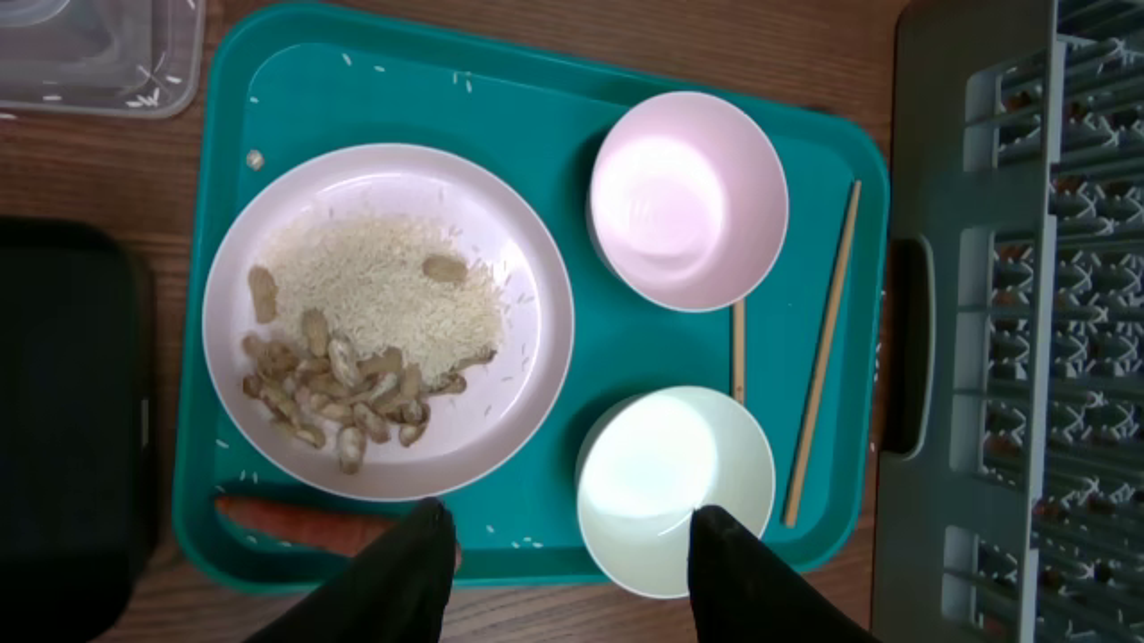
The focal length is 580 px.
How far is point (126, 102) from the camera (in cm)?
28.2
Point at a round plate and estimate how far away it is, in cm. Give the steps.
Position in the image: (370, 179)
Opposite edges: (202, 323), (572, 323)
Span in the image = 572 - 202 = 370 px
True span ~ 18.6 cm
Distance = focal length * true span / span in the image = 580 * 18.6 / 370 = 29.2 cm
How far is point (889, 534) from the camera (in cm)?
41.1
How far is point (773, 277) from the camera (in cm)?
38.7
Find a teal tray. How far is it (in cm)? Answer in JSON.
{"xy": [299, 104], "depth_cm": 30.1}
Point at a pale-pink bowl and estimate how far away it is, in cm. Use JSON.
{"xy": [689, 208], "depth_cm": 36.2}
